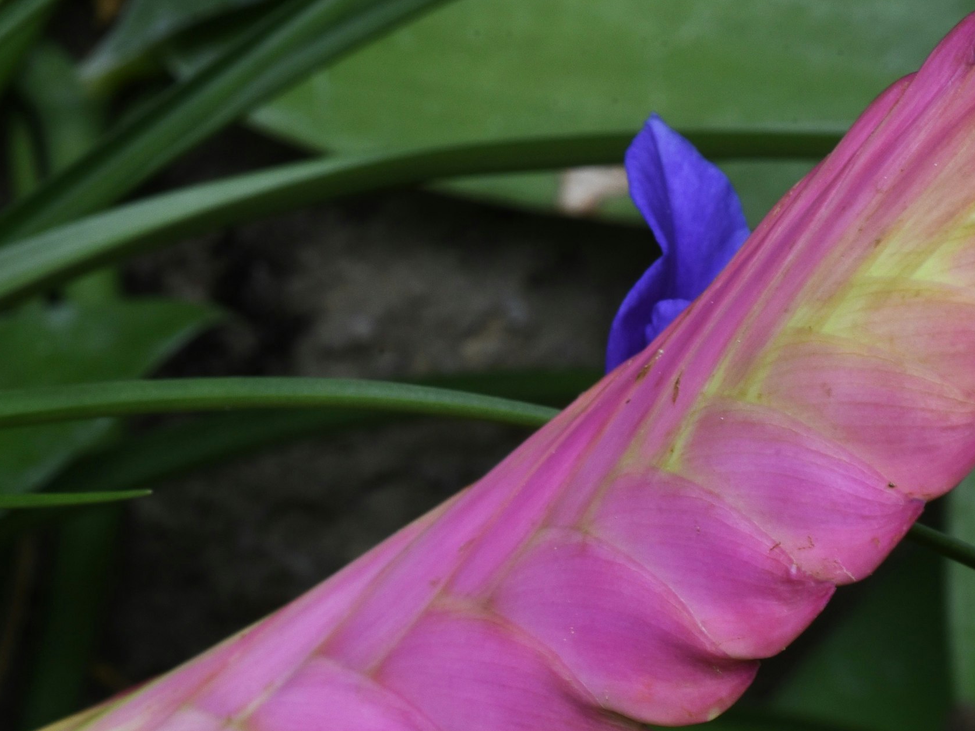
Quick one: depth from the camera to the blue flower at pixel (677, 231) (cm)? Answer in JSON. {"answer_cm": 21.8}
